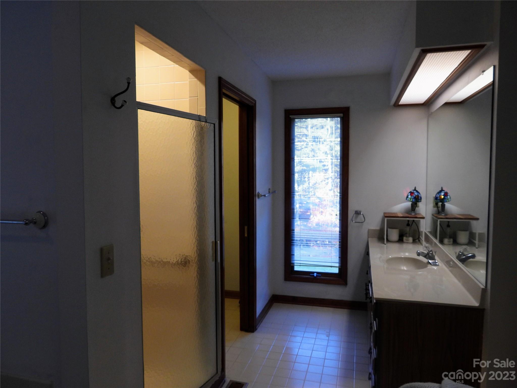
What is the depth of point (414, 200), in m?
3.386
